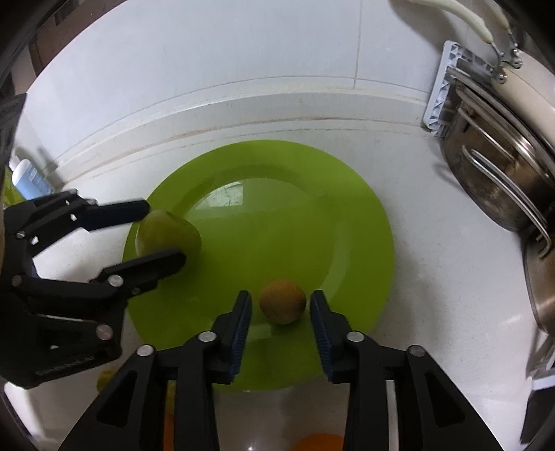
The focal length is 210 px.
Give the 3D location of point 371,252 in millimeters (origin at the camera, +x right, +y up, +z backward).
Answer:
(64, -10, -141)

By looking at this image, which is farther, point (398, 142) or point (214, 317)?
point (398, 142)

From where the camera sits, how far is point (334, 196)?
0.174 m

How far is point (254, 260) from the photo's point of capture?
6.21 inches

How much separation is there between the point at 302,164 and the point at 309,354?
159mm

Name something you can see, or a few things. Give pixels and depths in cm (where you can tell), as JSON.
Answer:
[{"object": "small brown round fruit", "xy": [283, 301], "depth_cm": 11.4}, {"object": "apple", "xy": [168, 236], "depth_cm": 12.1}, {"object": "blue-labelled bottle", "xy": [29, 173]}, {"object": "white wall", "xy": [242, 52]}]

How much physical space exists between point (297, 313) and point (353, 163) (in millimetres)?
173

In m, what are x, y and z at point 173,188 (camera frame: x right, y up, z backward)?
(-0.106, 0.049, -0.187)

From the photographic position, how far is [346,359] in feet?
0.220

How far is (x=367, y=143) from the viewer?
0.233 meters

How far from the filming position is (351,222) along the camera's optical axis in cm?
15.9

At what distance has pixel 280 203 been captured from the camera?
0.182m

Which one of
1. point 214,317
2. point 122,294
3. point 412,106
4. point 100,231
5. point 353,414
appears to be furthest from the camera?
point 412,106

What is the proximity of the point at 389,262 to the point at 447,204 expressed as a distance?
132 millimetres

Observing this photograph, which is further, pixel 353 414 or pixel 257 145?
pixel 257 145

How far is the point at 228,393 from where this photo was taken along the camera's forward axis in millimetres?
113

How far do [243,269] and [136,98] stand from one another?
29.2 centimetres

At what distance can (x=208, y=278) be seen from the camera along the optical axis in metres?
0.152
